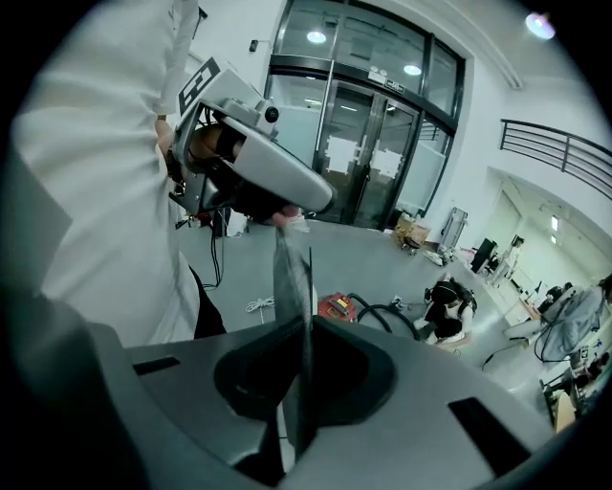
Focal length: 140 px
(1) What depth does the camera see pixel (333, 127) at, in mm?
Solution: ~1854 mm
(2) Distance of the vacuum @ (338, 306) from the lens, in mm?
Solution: ~800 mm
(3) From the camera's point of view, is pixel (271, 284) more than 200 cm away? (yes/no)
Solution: no
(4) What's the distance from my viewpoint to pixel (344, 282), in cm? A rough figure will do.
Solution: ~155 cm
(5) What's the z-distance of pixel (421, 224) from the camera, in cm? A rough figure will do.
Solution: ~232 cm
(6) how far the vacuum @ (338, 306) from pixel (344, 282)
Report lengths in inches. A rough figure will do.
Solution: ~31 in
